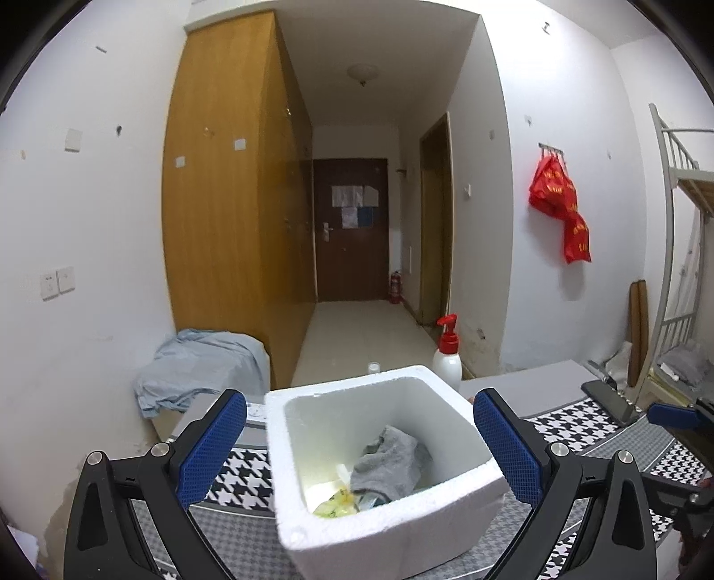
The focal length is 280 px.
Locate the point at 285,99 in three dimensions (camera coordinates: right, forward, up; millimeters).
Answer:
(-538, 1521, 1551)

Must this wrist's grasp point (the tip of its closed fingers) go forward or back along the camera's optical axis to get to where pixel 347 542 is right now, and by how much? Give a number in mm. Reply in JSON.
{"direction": "back", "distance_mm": 19}

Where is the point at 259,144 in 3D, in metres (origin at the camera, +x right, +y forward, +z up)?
(-0.496, 1.128, 0.831)

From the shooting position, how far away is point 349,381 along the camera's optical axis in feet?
0.931

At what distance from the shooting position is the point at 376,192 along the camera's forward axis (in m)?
3.582

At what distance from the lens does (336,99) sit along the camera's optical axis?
95.98 inches

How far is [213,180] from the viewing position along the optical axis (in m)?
1.138

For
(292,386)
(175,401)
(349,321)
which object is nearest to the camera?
(175,401)

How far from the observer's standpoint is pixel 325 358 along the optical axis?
7.575 feet

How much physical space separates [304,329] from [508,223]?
2.072 m

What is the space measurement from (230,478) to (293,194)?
223.5 cm

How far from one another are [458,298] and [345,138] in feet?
9.381

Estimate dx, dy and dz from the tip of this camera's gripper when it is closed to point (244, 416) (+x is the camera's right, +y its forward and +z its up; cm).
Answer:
(-4.9, -2.5, -1.1)

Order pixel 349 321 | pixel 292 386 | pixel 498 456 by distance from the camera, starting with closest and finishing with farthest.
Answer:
pixel 498 456 < pixel 292 386 < pixel 349 321

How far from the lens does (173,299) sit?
1.305 m

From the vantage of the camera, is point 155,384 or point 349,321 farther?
point 349,321

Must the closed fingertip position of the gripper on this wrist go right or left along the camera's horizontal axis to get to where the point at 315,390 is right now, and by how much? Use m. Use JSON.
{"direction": "left", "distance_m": 0.044}

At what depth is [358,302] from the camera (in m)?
3.904

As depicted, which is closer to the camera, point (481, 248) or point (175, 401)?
point (175, 401)

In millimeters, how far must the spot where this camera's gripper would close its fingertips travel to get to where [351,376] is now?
1942

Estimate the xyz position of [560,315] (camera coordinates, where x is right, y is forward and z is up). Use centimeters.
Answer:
(123.0, 135.3, -2.6)

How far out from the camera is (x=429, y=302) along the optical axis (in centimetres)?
290.1

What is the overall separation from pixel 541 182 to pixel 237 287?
5.424ft

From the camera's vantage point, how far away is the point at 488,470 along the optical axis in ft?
0.500

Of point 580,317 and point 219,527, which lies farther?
point 580,317

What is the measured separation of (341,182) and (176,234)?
278.8 centimetres

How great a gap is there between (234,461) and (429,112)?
289.2cm
